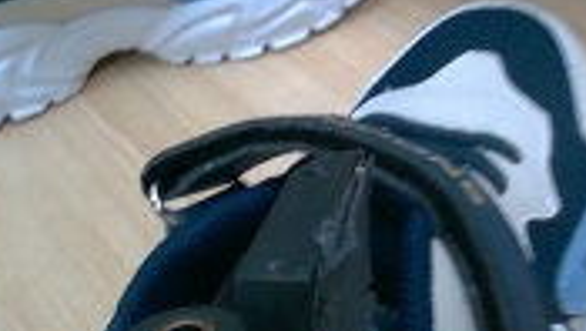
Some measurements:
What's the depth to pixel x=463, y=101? About 185 mm
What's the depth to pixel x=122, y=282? About 255 mm
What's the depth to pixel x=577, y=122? About 177 mm
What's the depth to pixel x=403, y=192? About 122 mm
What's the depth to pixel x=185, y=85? About 308 mm
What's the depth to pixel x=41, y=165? About 305 mm
